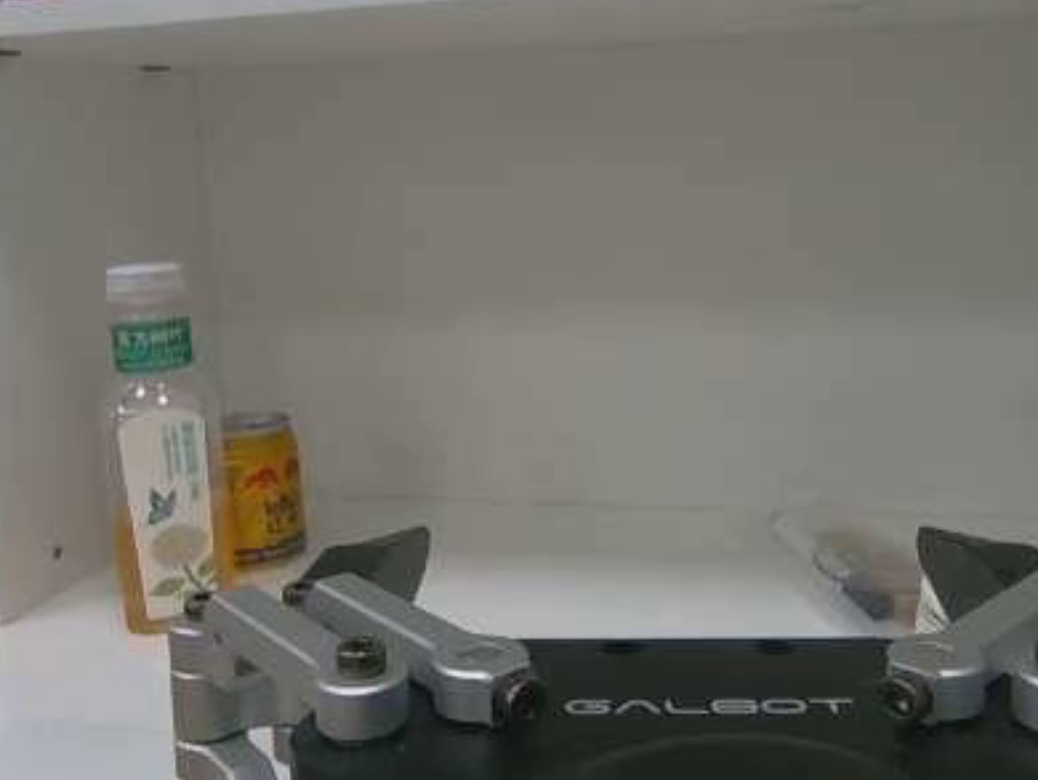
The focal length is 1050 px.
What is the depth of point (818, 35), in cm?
66.8
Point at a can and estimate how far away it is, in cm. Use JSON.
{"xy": [259, 445], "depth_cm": 65.1}
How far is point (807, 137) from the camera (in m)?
0.68
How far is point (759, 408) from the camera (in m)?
0.71
